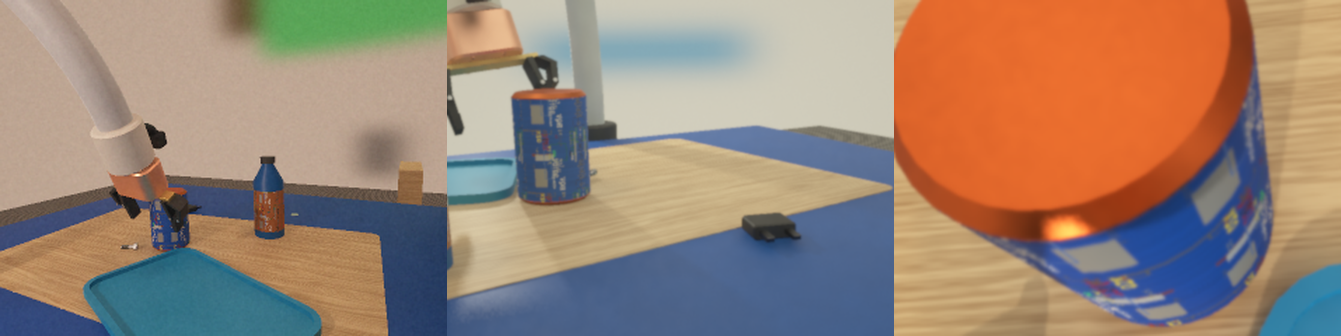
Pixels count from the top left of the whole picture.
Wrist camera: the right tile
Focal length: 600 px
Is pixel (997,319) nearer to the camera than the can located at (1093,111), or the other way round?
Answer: The can located at (1093,111)
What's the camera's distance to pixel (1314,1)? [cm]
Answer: 23.3 cm
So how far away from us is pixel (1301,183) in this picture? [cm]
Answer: 20.5 cm
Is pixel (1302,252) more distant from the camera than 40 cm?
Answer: No
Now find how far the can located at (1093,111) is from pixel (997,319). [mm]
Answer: 131 mm
